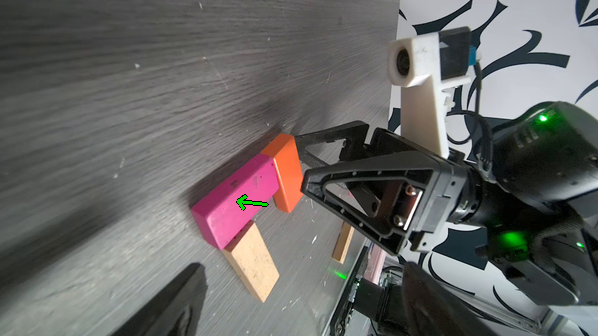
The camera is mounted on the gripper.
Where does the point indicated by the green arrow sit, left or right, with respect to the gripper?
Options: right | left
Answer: left
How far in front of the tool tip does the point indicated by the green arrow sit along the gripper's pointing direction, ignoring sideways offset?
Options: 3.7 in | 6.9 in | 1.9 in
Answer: 1.9 in
